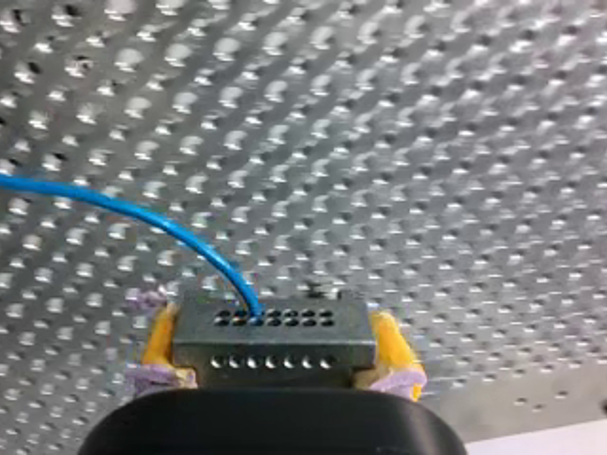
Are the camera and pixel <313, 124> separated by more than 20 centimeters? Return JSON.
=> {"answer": true}
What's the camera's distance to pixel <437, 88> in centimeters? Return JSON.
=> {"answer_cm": 26.4}
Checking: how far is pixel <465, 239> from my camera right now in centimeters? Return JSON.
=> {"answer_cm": 31.5}
